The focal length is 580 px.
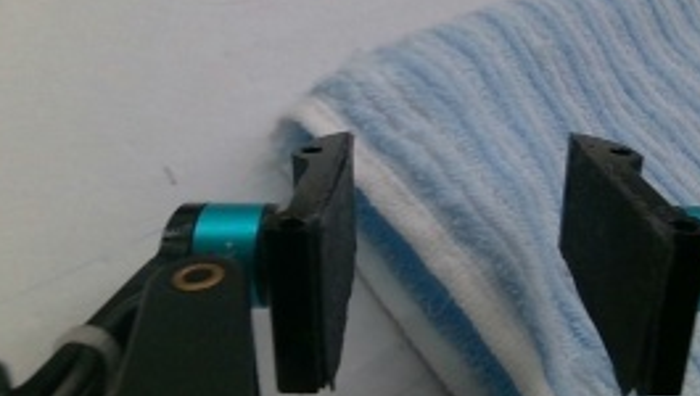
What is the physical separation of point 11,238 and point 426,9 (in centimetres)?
13.6

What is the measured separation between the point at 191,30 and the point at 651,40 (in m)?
0.153

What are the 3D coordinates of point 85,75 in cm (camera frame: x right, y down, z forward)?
(-6.6, -3.1, 14.8)

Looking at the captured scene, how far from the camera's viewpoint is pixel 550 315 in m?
0.111

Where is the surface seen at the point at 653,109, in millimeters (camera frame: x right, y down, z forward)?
(98, -28, 175)

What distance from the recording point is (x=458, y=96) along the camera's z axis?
0.493ft

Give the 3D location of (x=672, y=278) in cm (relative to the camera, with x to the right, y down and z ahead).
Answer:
(4.0, 1.0, 6.8)

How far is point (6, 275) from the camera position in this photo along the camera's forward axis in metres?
0.117

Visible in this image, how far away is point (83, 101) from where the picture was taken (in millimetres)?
143

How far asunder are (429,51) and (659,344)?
0.104 m

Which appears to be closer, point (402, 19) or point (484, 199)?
point (484, 199)

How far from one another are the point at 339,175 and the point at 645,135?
12.5 cm

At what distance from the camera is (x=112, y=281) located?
0.393 ft

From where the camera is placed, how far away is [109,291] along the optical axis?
119mm

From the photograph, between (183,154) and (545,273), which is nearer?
(545,273)

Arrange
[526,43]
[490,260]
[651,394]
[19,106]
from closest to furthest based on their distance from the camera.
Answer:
1. [651,394]
2. [490,260]
3. [19,106]
4. [526,43]

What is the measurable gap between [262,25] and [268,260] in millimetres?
113

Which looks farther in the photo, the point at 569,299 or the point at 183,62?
the point at 183,62

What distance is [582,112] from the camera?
6.56 inches

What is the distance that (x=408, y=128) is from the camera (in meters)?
0.134

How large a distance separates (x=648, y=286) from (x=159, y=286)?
6.0 cm

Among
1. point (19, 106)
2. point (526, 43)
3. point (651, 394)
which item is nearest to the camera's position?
point (651, 394)

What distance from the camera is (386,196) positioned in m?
0.116
